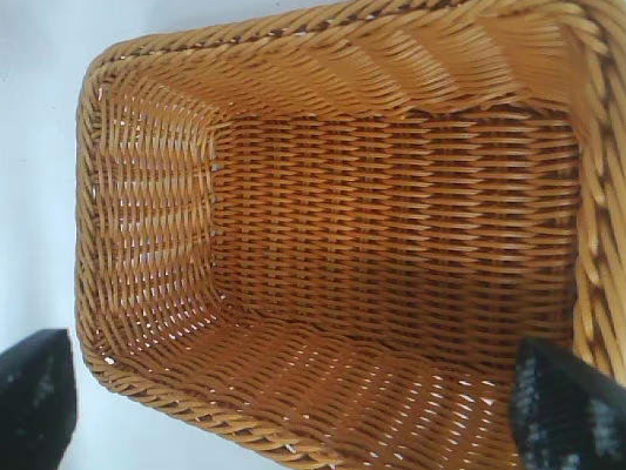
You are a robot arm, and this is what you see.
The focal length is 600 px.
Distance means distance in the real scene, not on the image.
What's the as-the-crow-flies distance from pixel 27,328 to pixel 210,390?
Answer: About 13.0 in
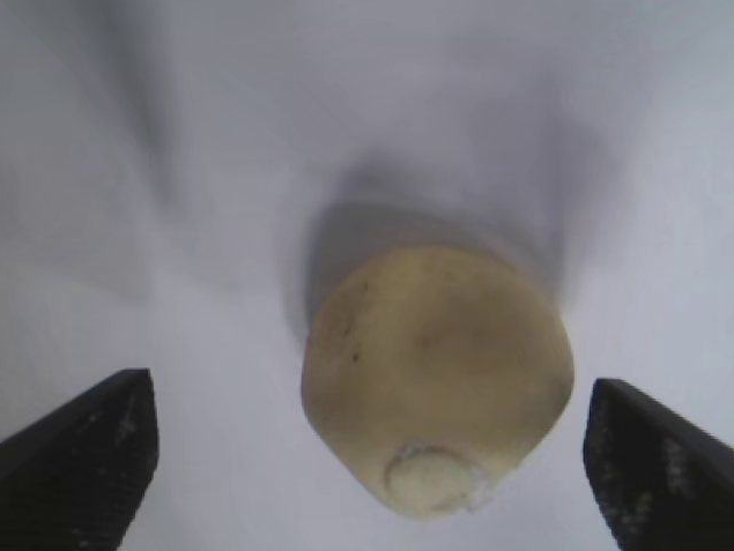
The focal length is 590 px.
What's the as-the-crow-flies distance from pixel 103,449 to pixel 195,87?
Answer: About 3.2 in
